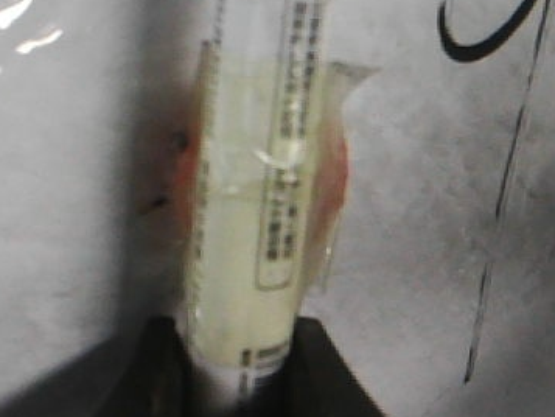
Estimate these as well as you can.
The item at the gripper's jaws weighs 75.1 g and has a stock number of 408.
Check whether the distance from the camera to the surface at <495, 86> is below 22 centimeters. (yes/no)
Answer: yes
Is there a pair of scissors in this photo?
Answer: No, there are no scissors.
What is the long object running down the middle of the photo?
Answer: It is a pale, yellowish tube-shaped item with dark printed writing on it.
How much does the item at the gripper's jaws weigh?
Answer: 75.1 g
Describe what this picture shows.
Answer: A pale, translucent tube-shaped item with dark printing is in front of something reddish with a clear edge, over a grey surface with black lines on it.
